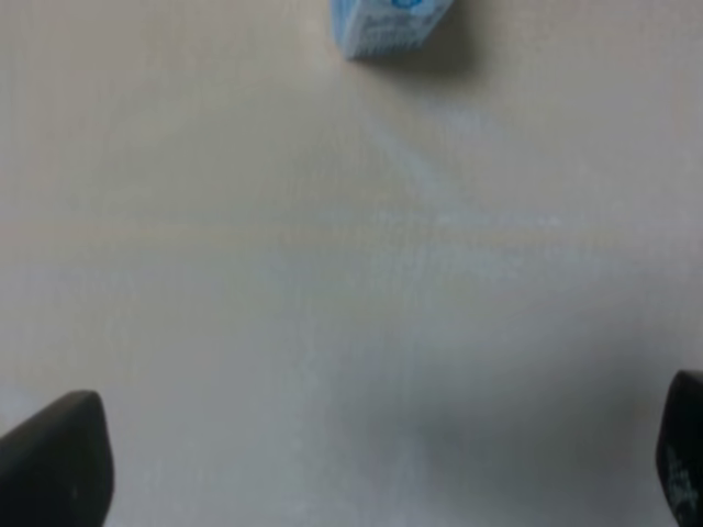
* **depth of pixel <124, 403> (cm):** 33
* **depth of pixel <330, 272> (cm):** 33
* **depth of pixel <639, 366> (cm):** 35
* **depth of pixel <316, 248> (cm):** 33
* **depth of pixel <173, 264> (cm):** 32
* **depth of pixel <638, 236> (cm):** 34
